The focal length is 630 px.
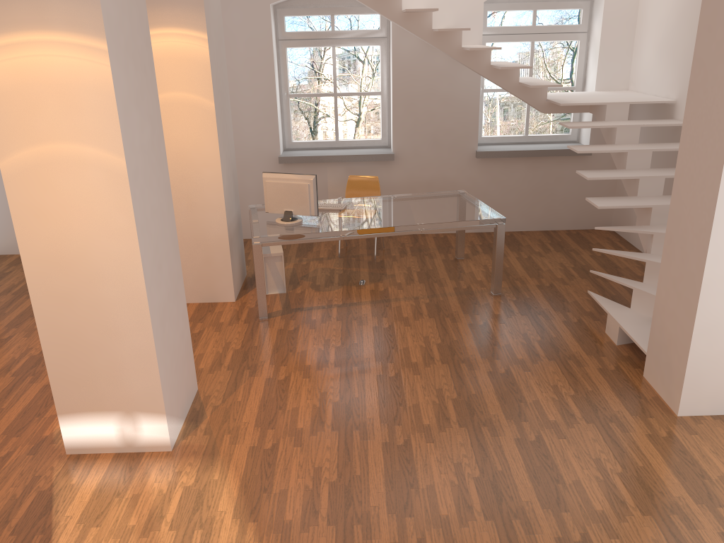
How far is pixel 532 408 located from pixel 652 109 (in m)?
4.04

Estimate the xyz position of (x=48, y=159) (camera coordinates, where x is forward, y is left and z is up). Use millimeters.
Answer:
(3131, 1566, 560)

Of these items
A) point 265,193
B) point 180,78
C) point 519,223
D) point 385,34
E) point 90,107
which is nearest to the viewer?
point 90,107

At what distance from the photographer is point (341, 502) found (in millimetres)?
3321

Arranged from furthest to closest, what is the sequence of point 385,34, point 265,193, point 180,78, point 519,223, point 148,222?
point 519,223
point 385,34
point 265,193
point 180,78
point 148,222

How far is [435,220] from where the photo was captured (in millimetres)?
5538

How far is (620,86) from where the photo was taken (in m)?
7.08

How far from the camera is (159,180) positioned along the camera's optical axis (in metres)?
3.68

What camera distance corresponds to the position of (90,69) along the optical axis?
9.78 feet

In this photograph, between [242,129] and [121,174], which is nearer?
[121,174]

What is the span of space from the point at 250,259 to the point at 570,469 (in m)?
4.36

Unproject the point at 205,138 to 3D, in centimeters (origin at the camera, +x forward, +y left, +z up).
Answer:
(530, 132, 113)

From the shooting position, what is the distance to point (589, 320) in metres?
5.30

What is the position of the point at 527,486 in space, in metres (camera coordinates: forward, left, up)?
(3.41, -0.90, -1.17)

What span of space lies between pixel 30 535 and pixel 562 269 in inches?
203

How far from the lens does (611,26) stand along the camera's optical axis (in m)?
6.85

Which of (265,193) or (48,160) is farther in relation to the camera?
(265,193)

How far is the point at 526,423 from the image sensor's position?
12.9 feet

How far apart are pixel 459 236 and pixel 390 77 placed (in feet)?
6.85

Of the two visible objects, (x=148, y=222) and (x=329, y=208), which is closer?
(x=148, y=222)

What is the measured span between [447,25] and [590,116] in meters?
1.98

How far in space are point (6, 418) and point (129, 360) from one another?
4.18ft

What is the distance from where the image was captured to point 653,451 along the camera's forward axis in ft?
12.0
